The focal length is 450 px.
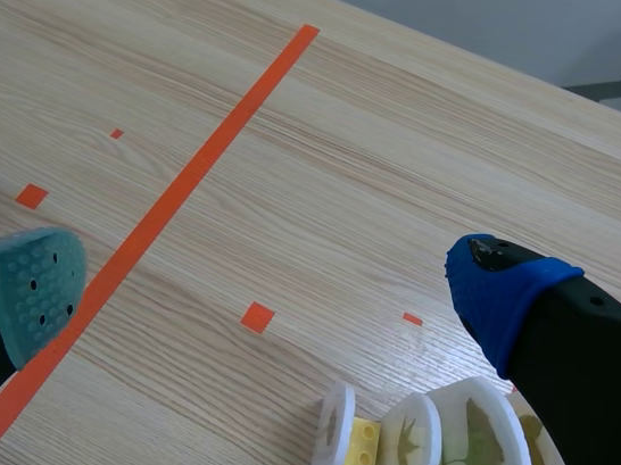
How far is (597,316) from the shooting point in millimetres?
74

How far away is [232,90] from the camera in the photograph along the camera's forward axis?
447 millimetres

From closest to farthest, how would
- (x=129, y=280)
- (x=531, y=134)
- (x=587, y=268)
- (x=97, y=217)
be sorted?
(x=129, y=280), (x=97, y=217), (x=587, y=268), (x=531, y=134)

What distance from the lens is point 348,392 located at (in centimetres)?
24.6

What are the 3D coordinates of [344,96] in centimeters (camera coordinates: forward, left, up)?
(46.0, -3.5, 14.1)

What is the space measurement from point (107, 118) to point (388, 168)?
0.878ft

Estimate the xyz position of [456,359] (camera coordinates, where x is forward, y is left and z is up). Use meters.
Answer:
(0.341, -0.112, -0.098)

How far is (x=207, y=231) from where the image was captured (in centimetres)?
36.9

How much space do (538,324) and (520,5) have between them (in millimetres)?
1400

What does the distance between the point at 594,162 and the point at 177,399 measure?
17.77 inches

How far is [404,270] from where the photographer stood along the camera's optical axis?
372mm

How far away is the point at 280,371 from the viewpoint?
12.69 inches

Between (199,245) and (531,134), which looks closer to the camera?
(199,245)

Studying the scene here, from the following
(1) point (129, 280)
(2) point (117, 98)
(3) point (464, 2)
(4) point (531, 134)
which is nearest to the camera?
(1) point (129, 280)

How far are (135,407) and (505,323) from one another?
278 mm

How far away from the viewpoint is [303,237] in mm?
376

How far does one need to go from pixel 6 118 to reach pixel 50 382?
0.25 meters

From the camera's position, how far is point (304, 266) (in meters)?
0.36

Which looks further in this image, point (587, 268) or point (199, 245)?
point (587, 268)

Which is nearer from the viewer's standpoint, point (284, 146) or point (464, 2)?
point (284, 146)

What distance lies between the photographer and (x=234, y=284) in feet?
1.15

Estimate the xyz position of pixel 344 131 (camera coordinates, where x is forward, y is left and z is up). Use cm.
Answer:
(43.7, -3.3, 9.9)

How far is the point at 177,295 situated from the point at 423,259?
203 mm
